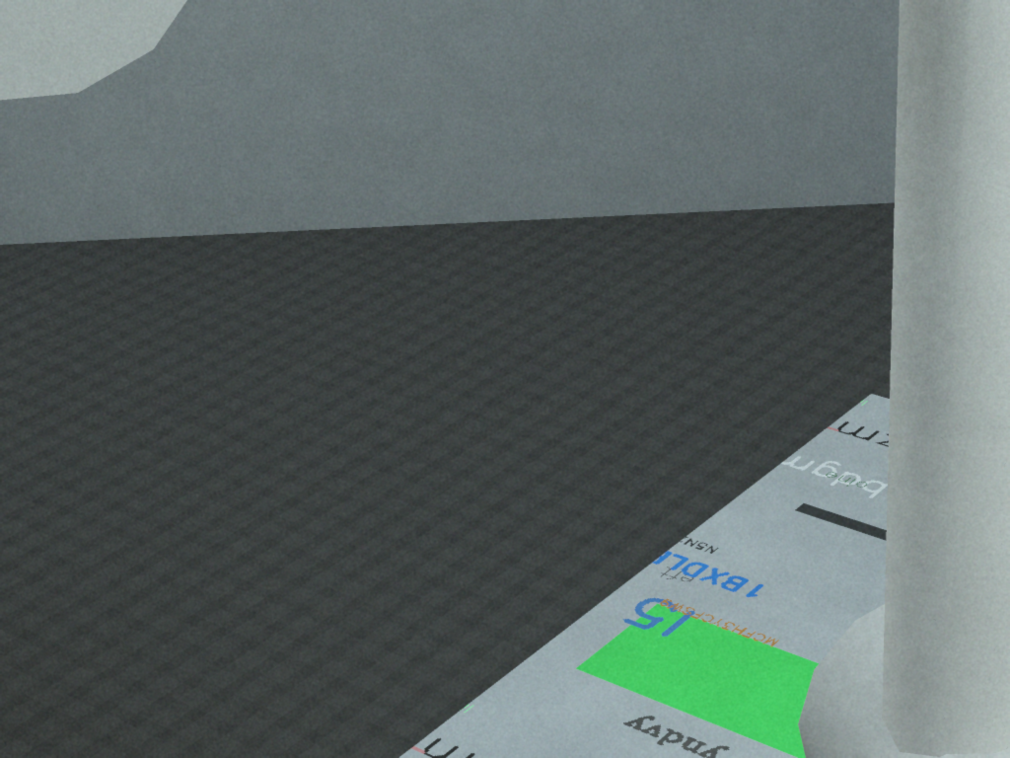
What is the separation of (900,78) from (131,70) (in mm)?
2837

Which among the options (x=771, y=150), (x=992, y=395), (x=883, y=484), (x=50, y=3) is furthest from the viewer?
(x=771, y=150)

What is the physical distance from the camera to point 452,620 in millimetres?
2410

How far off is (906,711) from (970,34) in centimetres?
18.4

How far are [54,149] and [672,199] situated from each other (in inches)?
36.17

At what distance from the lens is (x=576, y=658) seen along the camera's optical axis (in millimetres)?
959

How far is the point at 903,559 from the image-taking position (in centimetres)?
55.6

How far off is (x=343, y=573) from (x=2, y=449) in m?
0.543

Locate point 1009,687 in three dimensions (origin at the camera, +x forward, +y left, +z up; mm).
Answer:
(551, -124, -75)

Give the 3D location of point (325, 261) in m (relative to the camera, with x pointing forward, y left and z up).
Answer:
(3.273, 0.261, 0.172)

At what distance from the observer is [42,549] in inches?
101.12

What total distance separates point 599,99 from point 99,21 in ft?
9.411

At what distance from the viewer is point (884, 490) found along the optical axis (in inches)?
42.49

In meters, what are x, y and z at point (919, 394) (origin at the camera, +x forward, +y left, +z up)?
(0.531, -0.098, -0.004)

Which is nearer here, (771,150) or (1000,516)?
(1000,516)

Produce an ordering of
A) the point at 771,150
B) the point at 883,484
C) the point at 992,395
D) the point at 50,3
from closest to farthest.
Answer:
the point at 50,3, the point at 992,395, the point at 883,484, the point at 771,150

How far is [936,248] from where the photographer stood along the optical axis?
0.511m

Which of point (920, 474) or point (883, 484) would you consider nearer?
point (920, 474)

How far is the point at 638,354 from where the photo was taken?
2968 millimetres

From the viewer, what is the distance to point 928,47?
49.3 centimetres

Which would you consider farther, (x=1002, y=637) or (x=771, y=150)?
(x=771, y=150)

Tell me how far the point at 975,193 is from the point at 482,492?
7.117ft

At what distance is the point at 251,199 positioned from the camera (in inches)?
131.91
